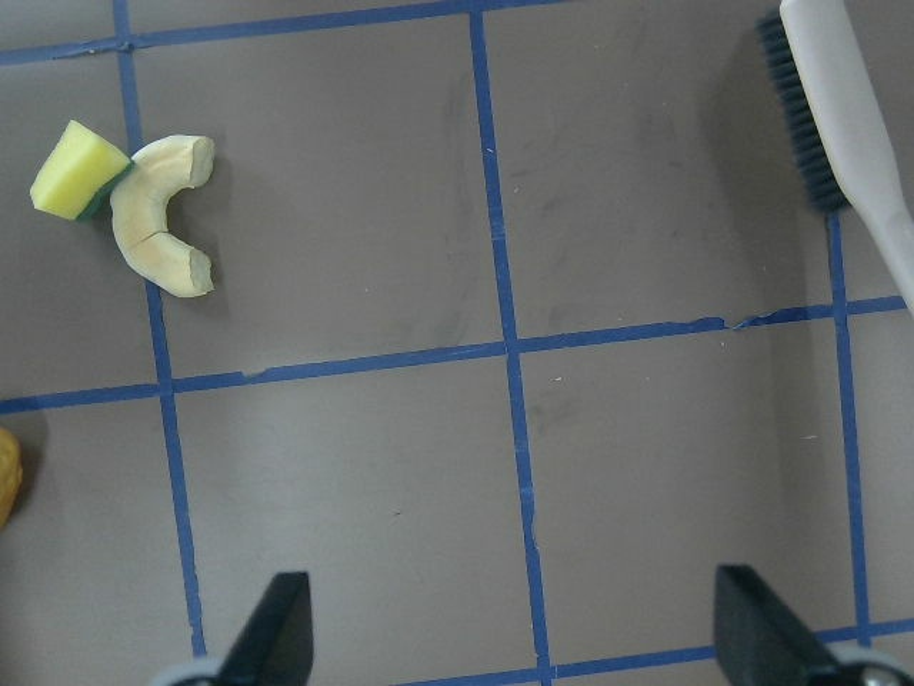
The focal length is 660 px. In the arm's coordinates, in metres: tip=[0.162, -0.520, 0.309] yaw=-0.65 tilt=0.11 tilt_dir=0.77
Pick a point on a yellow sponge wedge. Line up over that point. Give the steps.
Yellow sponge wedge: pixel (79, 170)
Spot straight below the gripper: (471, 430)
Gap right in the image ≈ -0.244 m
Gap up in the image ≈ 0.172 m
Image right, in the arm's axes = (cos(yaw), sin(yaw)) = (cos(-0.65), sin(-0.65)) = (0.796, -0.605)
Image up, in the arm's axes = (-sin(yaw), cos(yaw)) = (0.605, 0.796)
Move = gap right × image right + gap up × image up = -0.244 × (0.796, -0.605) + 0.172 × (0.605, 0.796) = (-0.090, 0.285) m
Target = tip + move = (0.162, -0.520) + (-0.090, 0.285) = (0.072, -0.235) m
Distance to move = √((-0.090)² + 0.285²) = 0.299 m
Already lined up (within 0.02 m)? 0.299 ≥ 0.02, so no
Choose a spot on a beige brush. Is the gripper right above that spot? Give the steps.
Beige brush: pixel (843, 116)
Spot straight below the gripper: (471, 430)
Gap right in the image ≈ 0.233 m
Gap up in the image ≈ 0.201 m
Image right, in the arm's axes = (cos(yaw), sin(yaw)) = (cos(-0.65), sin(-0.65)) = (0.796, -0.605)
Image up, in the arm's axes = (-sin(yaw), cos(yaw)) = (0.605, 0.796)
Move = gap right × image right + gap up × image up = 0.233 × (0.796, -0.605) + 0.201 × (0.605, 0.796) = (0.307, 0.019) m
Target = tip + move = (0.162, -0.520) + (0.307, 0.019) = (0.469, -0.501) m
Distance to move = √(0.307² + 0.019²) = 0.308 m
Lined up (within 0.02 m)? 0.308 ≥ 0.02, so no
